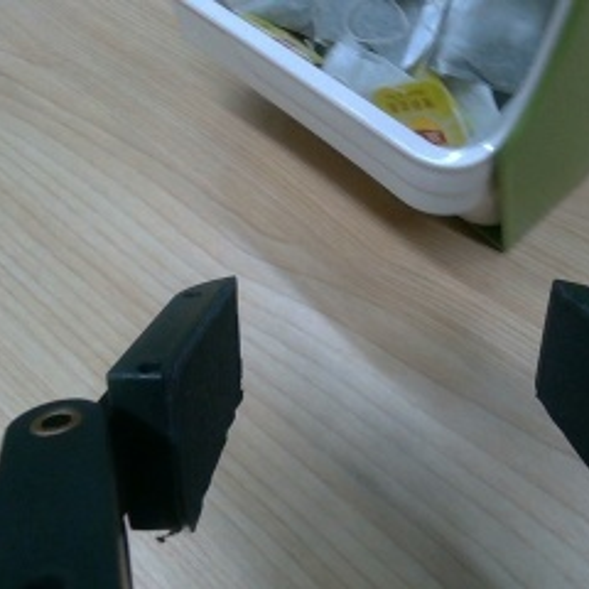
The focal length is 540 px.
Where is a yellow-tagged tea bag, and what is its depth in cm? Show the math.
Location: (420, 104)
Endpoints: (397, 85), (467, 132)
Size in the image = sqrt((467 - 397)^2 + (132 - 85)^2) = 84 px
Actual size ≈ 2.6 cm
Depth = focal length * actual size / size in the image = 540 * 2.6 / 84 = 16.7 cm
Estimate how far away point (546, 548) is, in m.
0.138
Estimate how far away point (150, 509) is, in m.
0.072
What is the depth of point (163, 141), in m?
0.222
